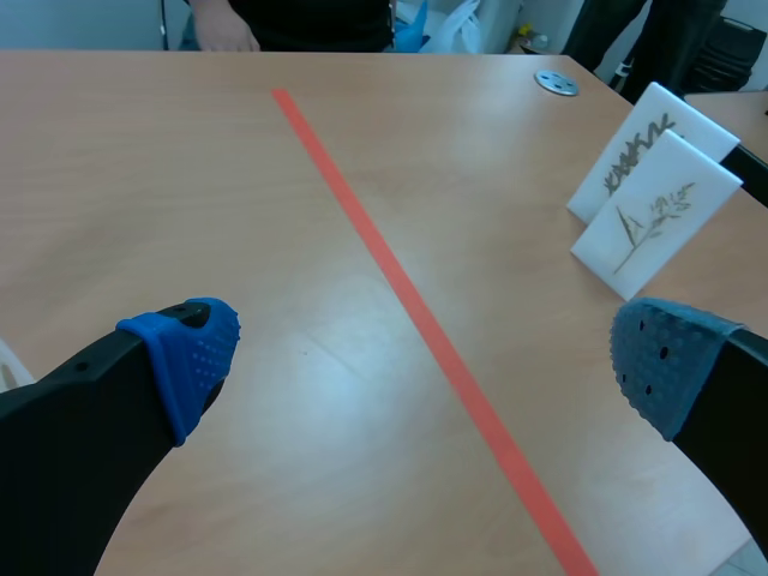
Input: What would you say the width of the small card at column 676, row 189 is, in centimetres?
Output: roughly 7.4cm
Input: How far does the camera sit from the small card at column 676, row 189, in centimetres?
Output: roughly 38.9cm
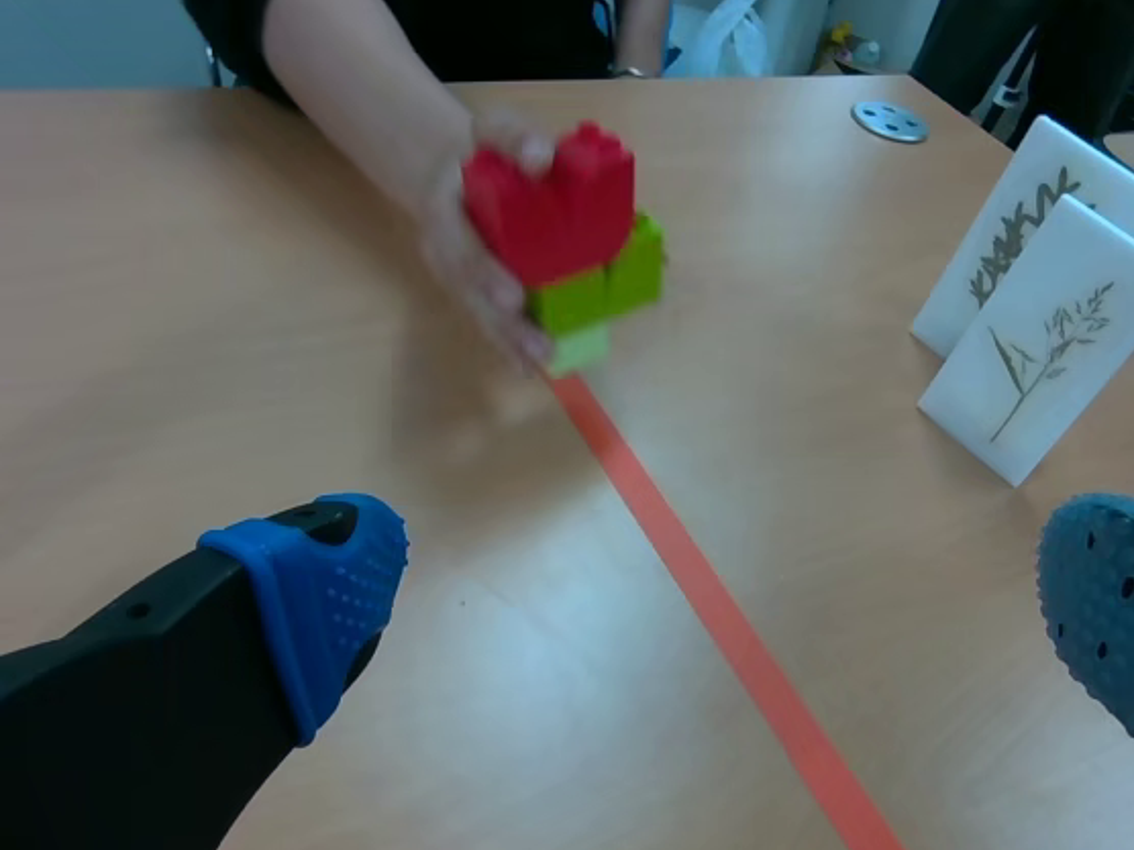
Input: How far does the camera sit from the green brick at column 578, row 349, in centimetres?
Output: roughly 38.2cm
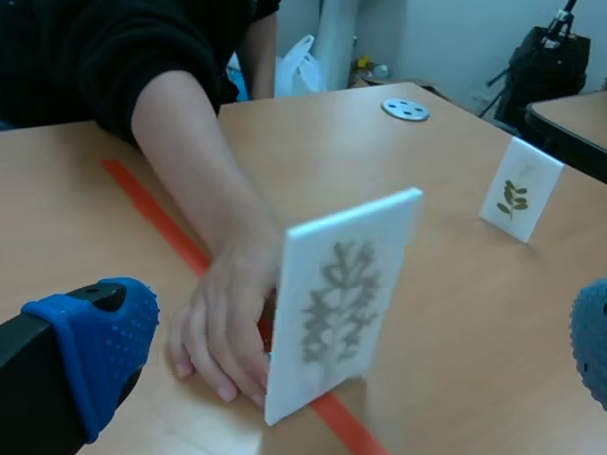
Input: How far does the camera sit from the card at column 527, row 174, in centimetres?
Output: roughly 54.6cm
